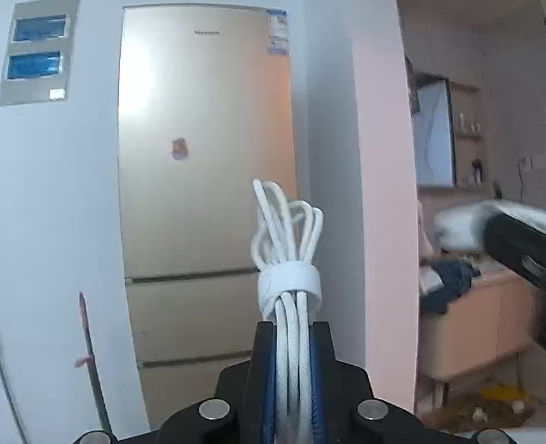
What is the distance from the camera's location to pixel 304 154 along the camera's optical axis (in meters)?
1.75

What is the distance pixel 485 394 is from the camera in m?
1.91

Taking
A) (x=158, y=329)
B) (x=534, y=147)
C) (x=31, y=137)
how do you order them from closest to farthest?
(x=158, y=329)
(x=31, y=137)
(x=534, y=147)

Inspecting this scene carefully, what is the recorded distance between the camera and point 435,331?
4.703ft

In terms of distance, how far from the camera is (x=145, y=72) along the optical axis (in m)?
1.03

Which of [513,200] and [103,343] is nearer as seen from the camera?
[103,343]

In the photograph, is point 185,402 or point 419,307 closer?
point 185,402

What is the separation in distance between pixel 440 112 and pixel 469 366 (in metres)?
1.33

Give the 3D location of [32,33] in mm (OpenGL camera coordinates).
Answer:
(-1083, 842, -1353)

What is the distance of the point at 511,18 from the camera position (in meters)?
1.80

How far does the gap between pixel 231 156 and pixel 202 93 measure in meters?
0.21

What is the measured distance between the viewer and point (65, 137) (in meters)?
1.42

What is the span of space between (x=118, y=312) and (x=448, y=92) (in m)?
1.99

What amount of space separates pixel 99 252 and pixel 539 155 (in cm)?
223.4

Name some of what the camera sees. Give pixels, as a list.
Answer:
- bundled white cable [288, 248]

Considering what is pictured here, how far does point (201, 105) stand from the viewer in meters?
1.08

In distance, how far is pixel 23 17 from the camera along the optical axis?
1.33m

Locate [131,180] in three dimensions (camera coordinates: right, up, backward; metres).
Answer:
(-0.390, 0.114, -1.028)
